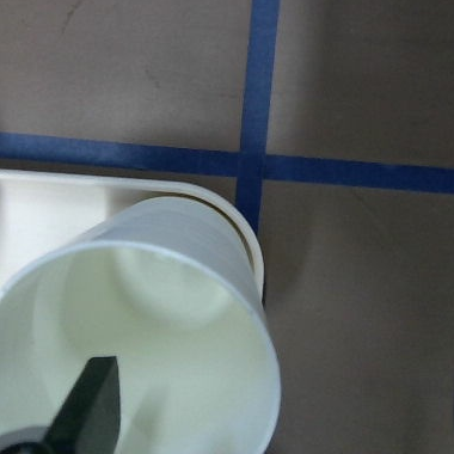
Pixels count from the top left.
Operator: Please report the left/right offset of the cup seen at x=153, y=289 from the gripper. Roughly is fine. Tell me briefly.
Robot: 0.05 m left, roughly.
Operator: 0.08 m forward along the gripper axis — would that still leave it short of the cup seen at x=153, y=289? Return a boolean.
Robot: false
